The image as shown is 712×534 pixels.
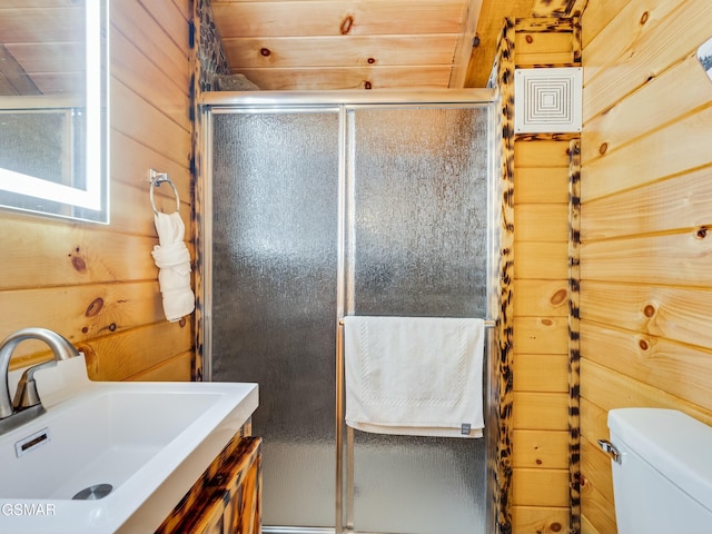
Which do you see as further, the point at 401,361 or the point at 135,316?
the point at 401,361

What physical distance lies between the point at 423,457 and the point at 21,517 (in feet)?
4.03

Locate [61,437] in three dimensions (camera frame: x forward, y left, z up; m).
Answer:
(0.67, 0.57, -0.33)

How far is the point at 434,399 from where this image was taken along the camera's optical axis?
4.16 ft

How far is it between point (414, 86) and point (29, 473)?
177 cm

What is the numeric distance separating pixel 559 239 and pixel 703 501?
2.84ft

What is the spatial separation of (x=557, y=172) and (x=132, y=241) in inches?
57.0

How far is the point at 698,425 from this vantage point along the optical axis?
724mm

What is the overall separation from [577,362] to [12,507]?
4.76 feet

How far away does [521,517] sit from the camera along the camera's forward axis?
4.14 feet

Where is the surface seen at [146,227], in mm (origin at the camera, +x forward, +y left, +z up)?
(1089, 667, 126)

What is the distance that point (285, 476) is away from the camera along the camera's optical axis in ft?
4.44

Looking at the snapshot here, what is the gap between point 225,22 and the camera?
1.41 metres

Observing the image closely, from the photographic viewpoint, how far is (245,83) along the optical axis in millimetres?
1447

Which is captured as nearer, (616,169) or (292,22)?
(616,169)

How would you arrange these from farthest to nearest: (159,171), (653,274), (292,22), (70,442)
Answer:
1. (292,22)
2. (159,171)
3. (653,274)
4. (70,442)

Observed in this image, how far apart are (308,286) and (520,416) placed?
3.04 feet

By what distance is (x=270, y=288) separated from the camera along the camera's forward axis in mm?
1356

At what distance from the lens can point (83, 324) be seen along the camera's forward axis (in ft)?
2.77

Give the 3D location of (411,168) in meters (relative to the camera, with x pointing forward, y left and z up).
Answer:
(1.32, -0.21, 0.38)

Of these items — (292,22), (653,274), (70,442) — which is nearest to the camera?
(70,442)

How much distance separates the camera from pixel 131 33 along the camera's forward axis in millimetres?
1014

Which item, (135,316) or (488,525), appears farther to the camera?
(488,525)
